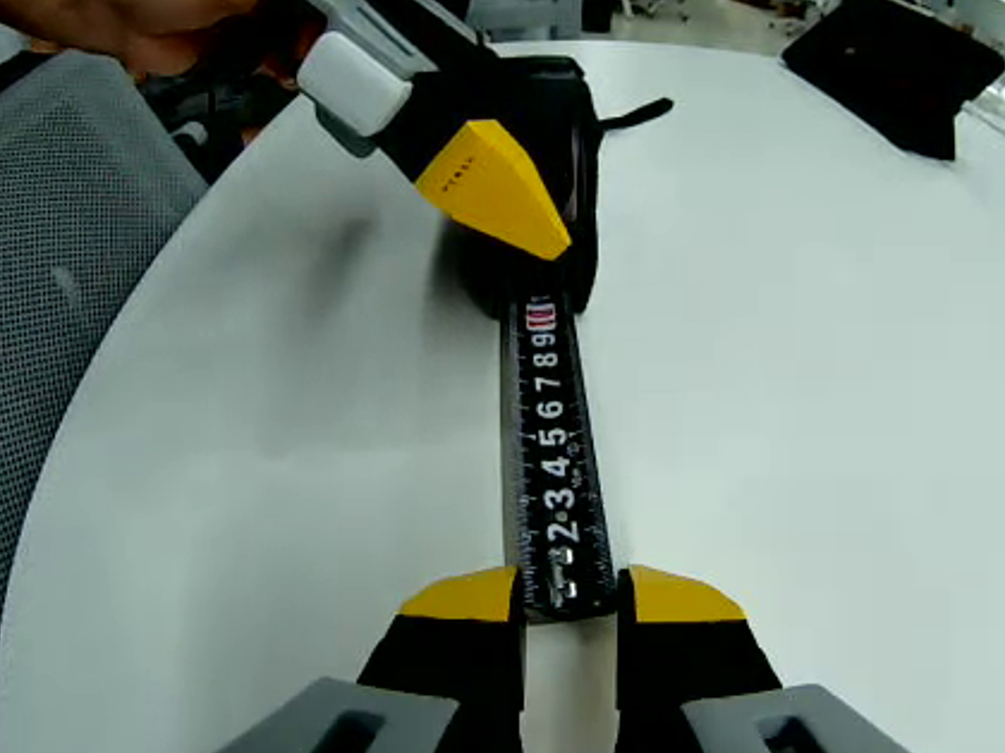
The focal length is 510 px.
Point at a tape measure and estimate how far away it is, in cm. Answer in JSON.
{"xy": [558, 536], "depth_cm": 11.6}
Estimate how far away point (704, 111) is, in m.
0.362
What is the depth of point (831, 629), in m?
0.115
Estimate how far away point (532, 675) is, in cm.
10.8
